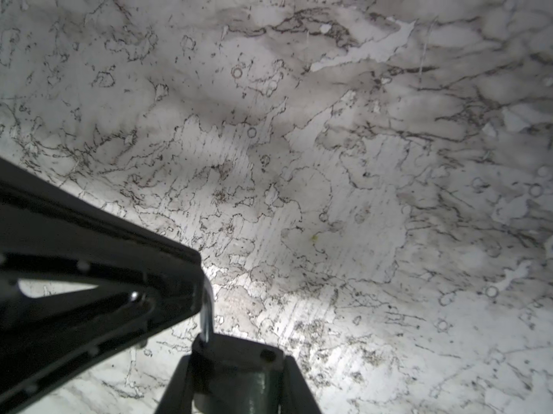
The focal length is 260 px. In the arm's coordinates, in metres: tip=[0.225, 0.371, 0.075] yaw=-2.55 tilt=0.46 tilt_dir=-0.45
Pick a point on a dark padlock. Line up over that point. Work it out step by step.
Dark padlock: pixel (235, 396)
Going straight down, the gripper lands at: (239, 371)
Gap right in the image ≈ 0.001 m
Gap up in the image ≈ -0.002 m
Image right, in the arm's axes = (cos(yaw), sin(yaw)) = (cos(-2.55), sin(-2.55)) = (-0.830, -0.558)
Image up, in the arm's axes = (-sin(yaw), cos(yaw)) = (0.558, -0.830)
Move = gap right · image right + gap up · image up = 0.001 · (-0.830, -0.558) + (-0.002) · (0.558, -0.830) = (-0.002, 0.001) m
New position = tip + move = (0.225, 0.371) + (-0.002, 0.001) = (0.223, 0.372) m
Length of the move = √((-0.002)² + 0.001²) = 0.002 m
Lined up before moving (within 0.02 m)? 0.002 < 0.02, so yes
